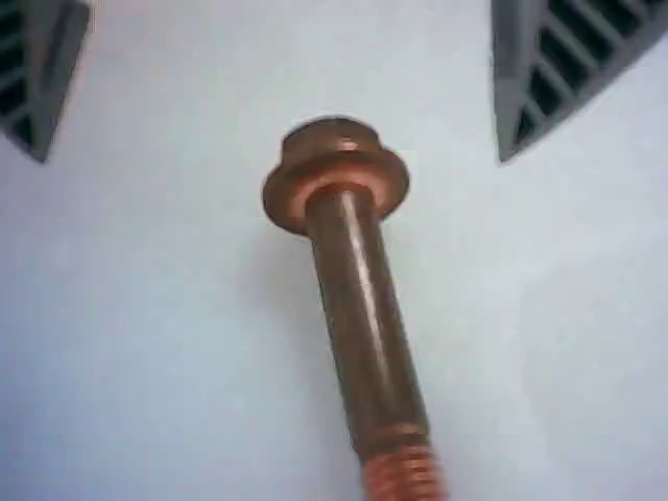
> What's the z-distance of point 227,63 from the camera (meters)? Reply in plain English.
The distance between the lens and point 227,63 is 0.146 meters.
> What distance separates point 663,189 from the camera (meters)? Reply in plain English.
Point 663,189 has a depth from the camera of 0.140 meters.
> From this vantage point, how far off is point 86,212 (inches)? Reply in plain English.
The depth of point 86,212 is 7.1 inches.
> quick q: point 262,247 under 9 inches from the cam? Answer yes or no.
yes
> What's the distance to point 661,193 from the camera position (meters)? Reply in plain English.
The range from the camera to point 661,193 is 0.141 meters.
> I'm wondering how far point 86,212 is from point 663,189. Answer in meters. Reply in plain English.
The distance of point 663,189 from point 86,212 is about 0.194 meters.
